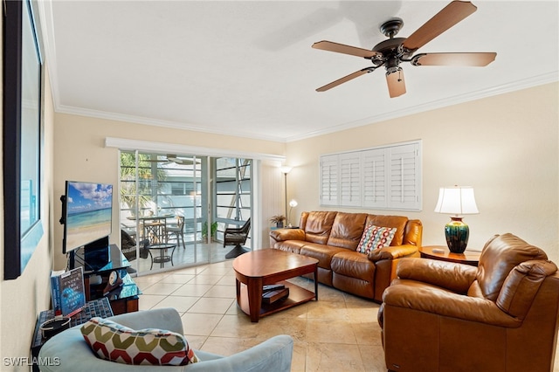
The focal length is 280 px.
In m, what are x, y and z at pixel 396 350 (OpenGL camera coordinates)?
(0.79, -1.11, -1.86)

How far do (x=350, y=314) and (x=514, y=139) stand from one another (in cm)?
259

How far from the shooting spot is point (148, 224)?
4363mm

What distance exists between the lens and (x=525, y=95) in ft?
9.59

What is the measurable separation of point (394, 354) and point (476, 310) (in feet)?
2.00

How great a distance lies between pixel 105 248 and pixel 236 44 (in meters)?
2.38

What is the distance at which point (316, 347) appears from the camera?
232 cm

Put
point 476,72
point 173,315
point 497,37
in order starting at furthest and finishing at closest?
point 476,72 → point 497,37 → point 173,315

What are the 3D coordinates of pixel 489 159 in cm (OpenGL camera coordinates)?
(241, 31, -317)

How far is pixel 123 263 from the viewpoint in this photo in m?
2.58

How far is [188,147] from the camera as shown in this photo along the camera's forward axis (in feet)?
15.1

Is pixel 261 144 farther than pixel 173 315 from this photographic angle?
Yes

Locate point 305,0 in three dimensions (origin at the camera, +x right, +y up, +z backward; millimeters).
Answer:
(154, 1107, -1644)

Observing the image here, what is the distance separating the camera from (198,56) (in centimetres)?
229

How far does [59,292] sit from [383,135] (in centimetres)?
409

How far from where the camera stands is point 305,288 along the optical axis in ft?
12.0

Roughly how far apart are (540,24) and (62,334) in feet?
10.6

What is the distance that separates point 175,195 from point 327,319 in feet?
10.3

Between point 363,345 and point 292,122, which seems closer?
point 363,345

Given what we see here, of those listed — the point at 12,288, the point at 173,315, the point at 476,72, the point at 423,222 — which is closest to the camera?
the point at 12,288

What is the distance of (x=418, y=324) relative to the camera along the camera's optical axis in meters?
1.79

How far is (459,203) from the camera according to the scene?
2.88 m
